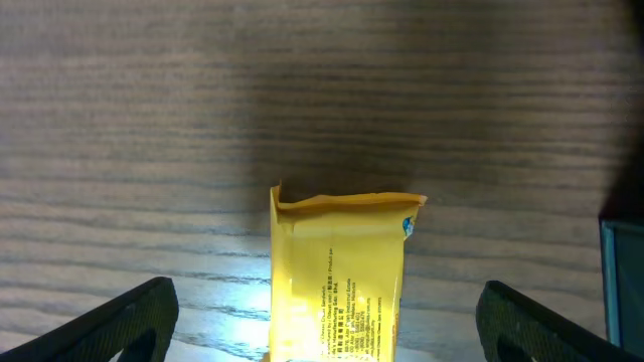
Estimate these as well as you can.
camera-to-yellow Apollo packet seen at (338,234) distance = 12.0cm
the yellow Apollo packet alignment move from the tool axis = right by 0.6cm, up by 0.2cm
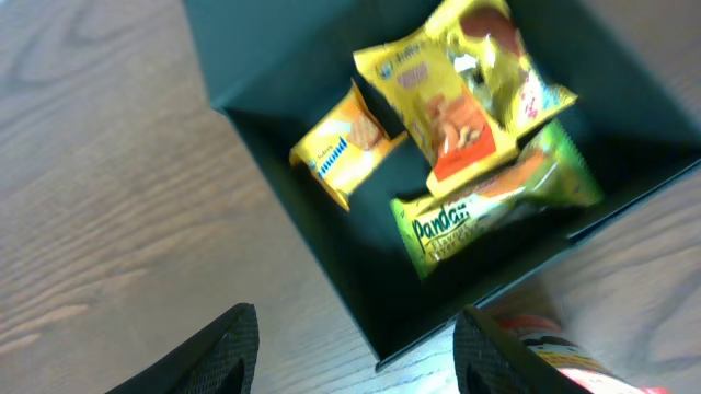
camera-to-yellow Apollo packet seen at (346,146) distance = 25.1cm
